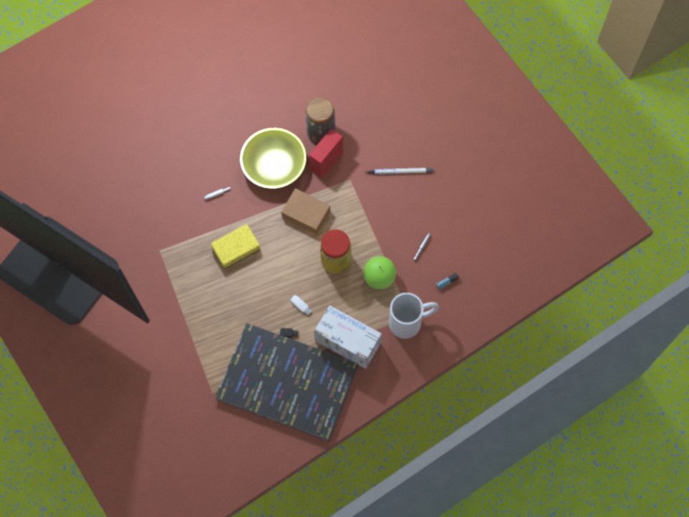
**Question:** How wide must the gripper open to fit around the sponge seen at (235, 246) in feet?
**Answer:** 0.2 feet

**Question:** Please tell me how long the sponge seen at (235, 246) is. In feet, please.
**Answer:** 0.3 feet

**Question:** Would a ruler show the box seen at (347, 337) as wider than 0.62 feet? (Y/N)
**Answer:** N

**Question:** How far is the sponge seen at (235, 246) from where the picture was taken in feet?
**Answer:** 8.2 feet

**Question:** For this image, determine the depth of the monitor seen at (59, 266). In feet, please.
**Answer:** 8.2 feet

